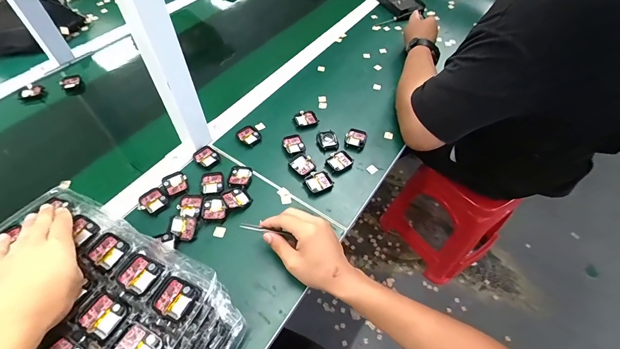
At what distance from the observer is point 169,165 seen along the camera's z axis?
1.776 feet

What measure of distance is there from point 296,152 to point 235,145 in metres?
0.117

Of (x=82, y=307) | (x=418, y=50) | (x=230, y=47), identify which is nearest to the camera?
(x=82, y=307)

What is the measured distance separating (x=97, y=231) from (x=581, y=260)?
1.571 meters

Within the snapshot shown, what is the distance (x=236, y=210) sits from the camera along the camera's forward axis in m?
0.502

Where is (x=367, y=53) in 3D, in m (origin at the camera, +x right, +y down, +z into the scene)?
(0.142, -0.298, 0.771)

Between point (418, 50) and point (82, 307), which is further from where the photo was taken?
point (418, 50)

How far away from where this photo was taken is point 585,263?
1211 mm

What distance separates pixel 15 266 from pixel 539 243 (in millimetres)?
1535

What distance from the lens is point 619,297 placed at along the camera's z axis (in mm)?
1211

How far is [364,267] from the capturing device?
4.020 ft

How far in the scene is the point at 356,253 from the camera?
1.254m

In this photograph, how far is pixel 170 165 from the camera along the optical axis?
21.34 inches

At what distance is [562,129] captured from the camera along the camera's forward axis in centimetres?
62.8

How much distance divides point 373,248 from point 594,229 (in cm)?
75.3

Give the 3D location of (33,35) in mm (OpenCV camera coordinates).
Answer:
(-592, -298, 668)

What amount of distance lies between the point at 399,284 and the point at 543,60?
36.86 inches

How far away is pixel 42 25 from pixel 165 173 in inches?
17.96

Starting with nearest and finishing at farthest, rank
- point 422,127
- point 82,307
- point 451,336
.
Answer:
1. point 82,307
2. point 451,336
3. point 422,127

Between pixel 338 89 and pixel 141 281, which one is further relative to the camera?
pixel 338 89

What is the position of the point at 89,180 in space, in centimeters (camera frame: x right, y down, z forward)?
(-47.3, 1.3, 66.9)

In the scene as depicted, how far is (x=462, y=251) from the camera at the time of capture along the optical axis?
1138mm

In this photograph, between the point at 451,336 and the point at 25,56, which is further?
the point at 25,56
